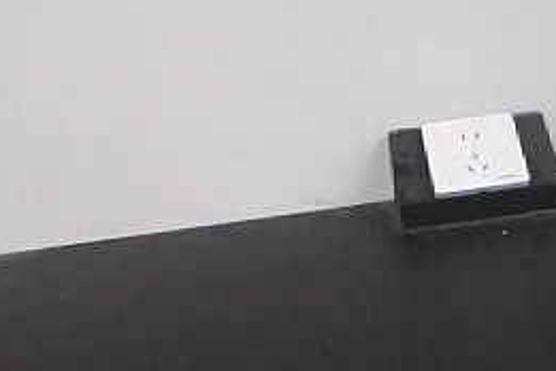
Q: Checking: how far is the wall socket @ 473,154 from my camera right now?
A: I'd say 0.940 m.
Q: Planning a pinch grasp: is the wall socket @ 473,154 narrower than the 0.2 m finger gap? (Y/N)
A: Y
